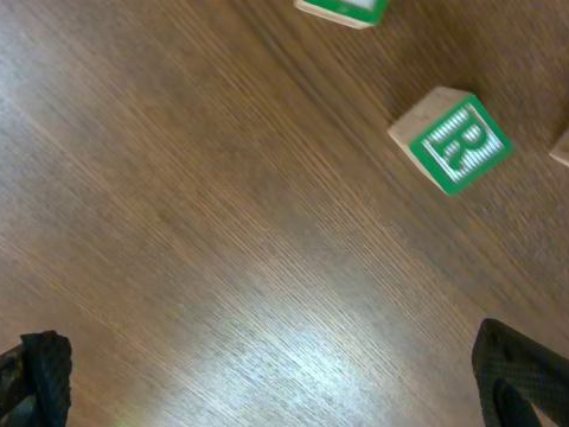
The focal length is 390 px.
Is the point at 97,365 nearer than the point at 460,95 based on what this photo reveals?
No

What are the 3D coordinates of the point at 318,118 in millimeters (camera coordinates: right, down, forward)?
(15, -44, 181)

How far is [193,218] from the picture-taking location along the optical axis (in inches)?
7.95

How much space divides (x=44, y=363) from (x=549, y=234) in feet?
0.734

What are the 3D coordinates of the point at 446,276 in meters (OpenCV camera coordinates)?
(0.087, 0.034, 0.213)

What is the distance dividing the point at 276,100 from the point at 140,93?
2.53 inches

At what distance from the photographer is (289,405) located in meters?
0.254

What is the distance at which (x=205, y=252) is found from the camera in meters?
0.210

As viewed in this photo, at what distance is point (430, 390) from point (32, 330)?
256mm

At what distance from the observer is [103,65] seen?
0.564ft

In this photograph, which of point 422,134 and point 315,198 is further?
point 315,198

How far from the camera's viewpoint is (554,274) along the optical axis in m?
0.211

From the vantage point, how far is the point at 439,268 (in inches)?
8.31

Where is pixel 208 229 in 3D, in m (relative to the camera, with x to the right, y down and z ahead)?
(-0.041, 0.009, 0.204)

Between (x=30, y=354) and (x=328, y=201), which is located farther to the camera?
(x=328, y=201)

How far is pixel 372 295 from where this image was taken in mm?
219

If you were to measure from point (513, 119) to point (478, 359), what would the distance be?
13.0 cm

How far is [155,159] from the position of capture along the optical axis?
189mm

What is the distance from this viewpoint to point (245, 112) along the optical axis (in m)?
0.180

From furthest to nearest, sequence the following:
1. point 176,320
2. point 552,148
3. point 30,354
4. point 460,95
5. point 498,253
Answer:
point 176,320 → point 498,253 → point 552,148 → point 460,95 → point 30,354

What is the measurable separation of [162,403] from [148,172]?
0.165m

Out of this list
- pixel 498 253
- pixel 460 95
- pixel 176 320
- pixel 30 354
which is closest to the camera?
pixel 30 354

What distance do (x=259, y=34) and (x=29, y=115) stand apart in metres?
0.119
